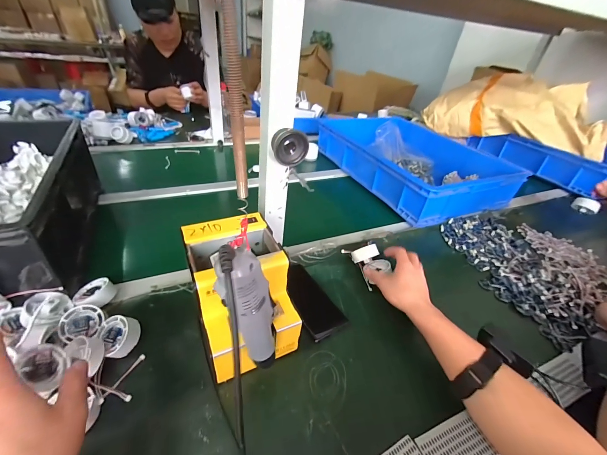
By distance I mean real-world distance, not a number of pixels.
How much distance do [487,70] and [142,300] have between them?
2252 mm

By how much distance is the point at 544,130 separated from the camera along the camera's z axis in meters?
1.109

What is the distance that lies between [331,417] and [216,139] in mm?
976

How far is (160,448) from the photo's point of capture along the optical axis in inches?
12.57

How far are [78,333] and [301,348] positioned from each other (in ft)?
1.060

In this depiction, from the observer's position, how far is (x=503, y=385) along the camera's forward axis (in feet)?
1.059

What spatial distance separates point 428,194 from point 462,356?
39.8 cm

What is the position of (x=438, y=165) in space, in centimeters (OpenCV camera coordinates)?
(50.5, -23.1, 101.6)

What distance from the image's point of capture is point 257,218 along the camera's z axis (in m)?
0.441

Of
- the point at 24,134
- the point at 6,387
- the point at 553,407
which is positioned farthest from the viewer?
the point at 24,134

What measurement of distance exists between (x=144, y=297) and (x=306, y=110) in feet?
3.424

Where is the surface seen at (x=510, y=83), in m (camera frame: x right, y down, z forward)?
(0.894, -0.621, 1.174)

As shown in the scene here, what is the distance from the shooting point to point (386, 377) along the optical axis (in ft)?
1.361

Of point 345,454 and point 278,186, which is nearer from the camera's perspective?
point 345,454

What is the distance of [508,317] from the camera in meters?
0.546

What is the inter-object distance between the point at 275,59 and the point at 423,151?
0.868m

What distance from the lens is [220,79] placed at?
98.6 cm

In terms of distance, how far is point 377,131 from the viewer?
0.990 metres

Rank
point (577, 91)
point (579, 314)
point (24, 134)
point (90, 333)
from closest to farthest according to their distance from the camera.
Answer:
1. point (90, 333)
2. point (579, 314)
3. point (24, 134)
4. point (577, 91)

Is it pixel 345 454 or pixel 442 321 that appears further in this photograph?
pixel 442 321

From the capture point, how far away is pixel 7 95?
1.481 m

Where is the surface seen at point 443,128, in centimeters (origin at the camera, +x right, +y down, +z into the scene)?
(63.4, -44.9, 123.2)

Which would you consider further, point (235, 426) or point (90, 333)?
point (90, 333)
